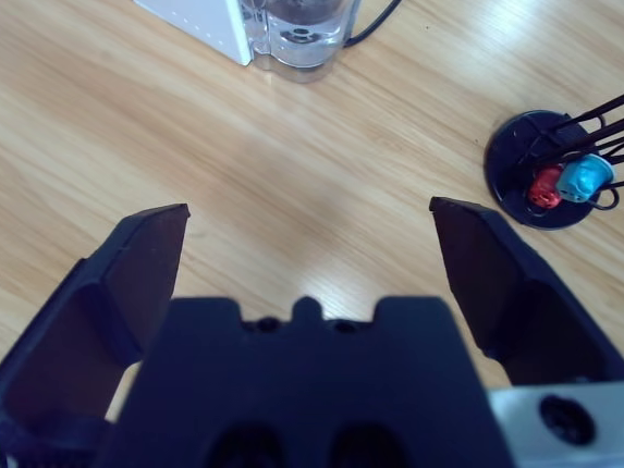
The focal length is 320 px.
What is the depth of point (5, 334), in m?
0.266
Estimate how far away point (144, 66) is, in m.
0.294
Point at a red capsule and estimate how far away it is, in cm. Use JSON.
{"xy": [545, 188], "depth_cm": 25.8}
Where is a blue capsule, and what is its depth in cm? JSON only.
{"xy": [583, 174], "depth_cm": 22.3}
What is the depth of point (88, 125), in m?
0.286
